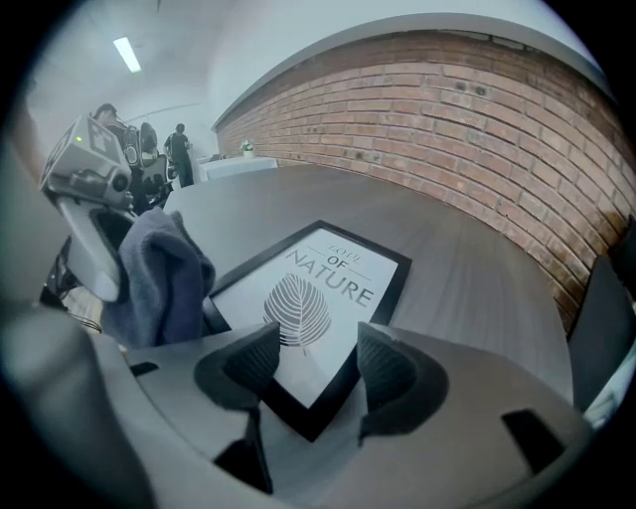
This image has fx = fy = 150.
[INFO] estimated depth of the spot at pixel (323,123): 0.714m.
[INFO] the spot at pixel (315,219) range from camera: 0.275m.
[INFO] estimated 3D distance, the spot at pixel (228,227) to the spot at pixel (315,219): 0.160m.
